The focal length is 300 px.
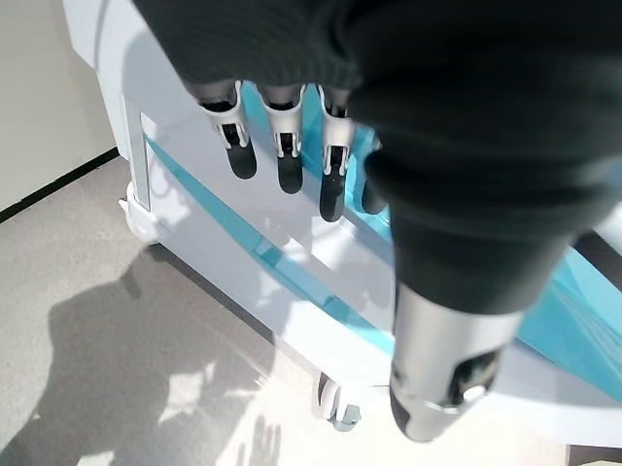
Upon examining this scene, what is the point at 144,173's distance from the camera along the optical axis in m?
0.40

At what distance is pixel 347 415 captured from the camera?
599 mm

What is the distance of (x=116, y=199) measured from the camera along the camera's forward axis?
0.64m

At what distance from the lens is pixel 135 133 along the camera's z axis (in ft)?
1.17

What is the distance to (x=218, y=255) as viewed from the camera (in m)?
0.47

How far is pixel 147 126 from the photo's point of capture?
333 mm

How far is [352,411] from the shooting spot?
1.960 ft

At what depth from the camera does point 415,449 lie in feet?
2.45

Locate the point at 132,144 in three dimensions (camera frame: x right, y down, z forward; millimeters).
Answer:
(-212, -136, 374)

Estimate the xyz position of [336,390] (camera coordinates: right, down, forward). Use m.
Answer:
(0.066, 0.278, 0.609)

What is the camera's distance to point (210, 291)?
25.91 inches
